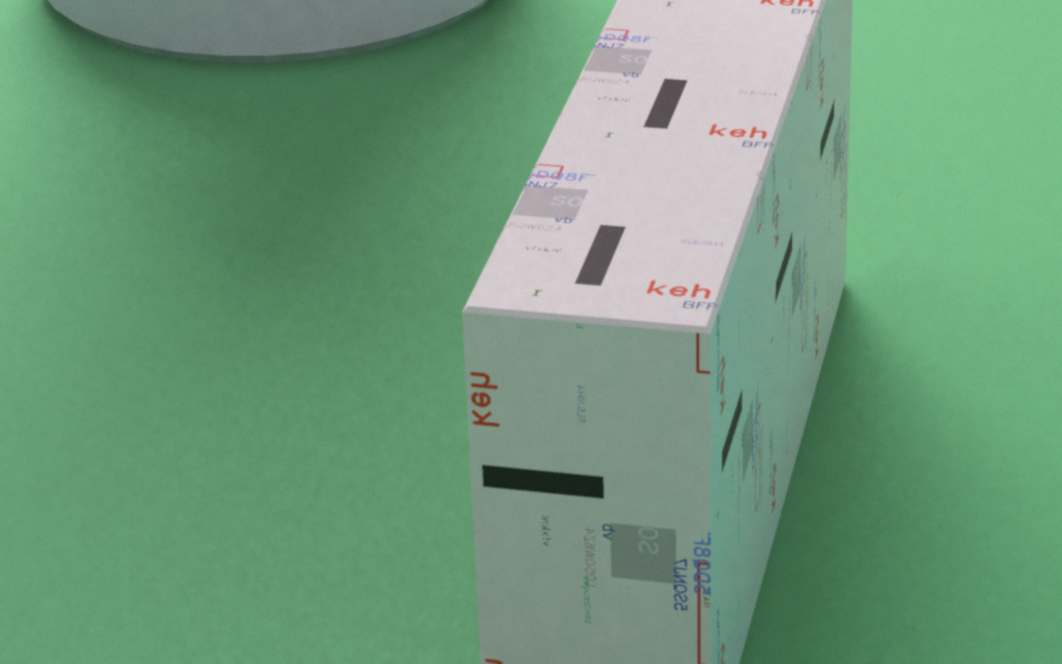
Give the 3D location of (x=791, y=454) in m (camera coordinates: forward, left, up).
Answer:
(0.564, -0.051, -0.024)

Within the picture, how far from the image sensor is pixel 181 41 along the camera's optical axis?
0.740 metres

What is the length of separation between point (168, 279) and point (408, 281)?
0.054 m

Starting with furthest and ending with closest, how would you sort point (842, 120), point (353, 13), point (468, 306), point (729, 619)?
point (353, 13) → point (842, 120) → point (729, 619) → point (468, 306)

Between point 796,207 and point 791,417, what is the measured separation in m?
0.045

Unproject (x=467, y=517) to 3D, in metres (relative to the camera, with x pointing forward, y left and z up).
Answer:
(0.560, 0.012, -0.036)

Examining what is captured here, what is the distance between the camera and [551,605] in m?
0.481

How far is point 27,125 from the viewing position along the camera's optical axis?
2.351 feet

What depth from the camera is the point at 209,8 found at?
2.405 feet

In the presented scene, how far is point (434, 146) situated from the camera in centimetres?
69.9

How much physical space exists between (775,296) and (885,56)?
0.229 meters

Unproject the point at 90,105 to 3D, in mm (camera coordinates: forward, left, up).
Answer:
(725, 111, 57)

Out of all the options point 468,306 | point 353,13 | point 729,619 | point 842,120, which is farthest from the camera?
point 353,13

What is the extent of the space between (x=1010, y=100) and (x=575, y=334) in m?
0.286

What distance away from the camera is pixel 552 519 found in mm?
472

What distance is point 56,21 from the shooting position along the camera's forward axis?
0.771m

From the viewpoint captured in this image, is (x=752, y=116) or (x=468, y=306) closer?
(x=468, y=306)

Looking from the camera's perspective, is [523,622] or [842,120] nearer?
[523,622]

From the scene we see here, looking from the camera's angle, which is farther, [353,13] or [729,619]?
[353,13]

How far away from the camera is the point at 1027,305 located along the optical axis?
623 mm

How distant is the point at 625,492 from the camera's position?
1.530 feet

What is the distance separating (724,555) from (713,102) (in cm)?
8.5

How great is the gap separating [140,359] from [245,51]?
145mm
